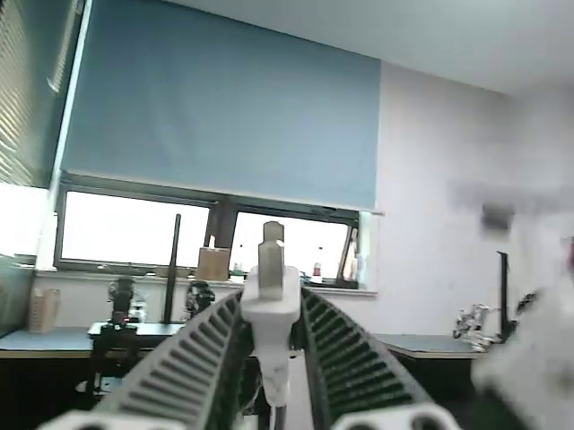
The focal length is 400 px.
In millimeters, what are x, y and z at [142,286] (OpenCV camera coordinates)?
(-682, 328, 1890)

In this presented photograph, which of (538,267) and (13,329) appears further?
(538,267)

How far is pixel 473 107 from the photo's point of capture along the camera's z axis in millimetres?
2516

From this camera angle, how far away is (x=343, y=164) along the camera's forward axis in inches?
86.36

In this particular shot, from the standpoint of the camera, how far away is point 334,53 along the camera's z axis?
2.228 m

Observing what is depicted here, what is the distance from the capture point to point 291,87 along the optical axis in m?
2.137

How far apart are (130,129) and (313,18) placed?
1050mm

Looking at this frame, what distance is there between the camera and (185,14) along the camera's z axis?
6.506ft

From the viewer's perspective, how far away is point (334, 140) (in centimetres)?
219.0

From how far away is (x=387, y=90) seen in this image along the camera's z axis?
236.3cm

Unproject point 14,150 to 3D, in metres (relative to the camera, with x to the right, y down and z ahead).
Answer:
(-0.994, -0.240, 1.472)

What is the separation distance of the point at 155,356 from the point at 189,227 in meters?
2.020

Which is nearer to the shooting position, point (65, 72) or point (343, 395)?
point (343, 395)

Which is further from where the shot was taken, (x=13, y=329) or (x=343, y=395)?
(x=13, y=329)

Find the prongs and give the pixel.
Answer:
(272, 249)

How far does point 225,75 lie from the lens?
202.5 cm

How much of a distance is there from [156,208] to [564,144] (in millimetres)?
2360

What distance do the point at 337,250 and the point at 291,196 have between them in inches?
16.89
